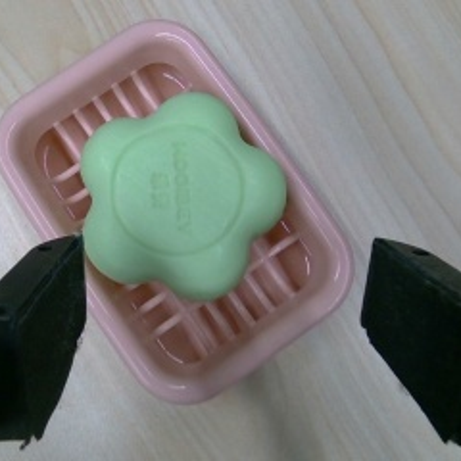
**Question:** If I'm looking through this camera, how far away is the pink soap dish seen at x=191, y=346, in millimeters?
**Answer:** 150mm

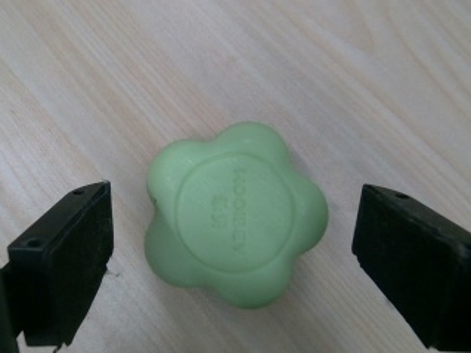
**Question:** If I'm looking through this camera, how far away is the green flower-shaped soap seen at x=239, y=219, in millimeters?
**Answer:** 106mm

